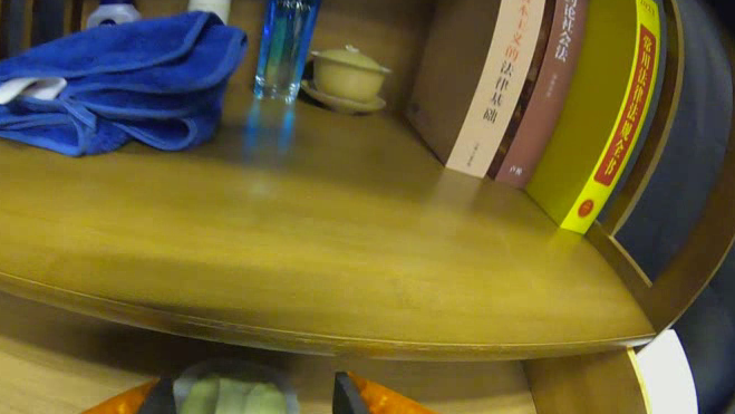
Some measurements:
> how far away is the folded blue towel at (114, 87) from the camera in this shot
Around 15.7 cm.
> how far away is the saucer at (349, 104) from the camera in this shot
Around 36.0 cm.
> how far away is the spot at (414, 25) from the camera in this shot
Around 40.2 cm.
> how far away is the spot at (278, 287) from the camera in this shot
Around 12.6 cm.
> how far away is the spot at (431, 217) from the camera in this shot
Around 21.8 cm.
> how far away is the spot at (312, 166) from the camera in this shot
Around 23.2 cm.
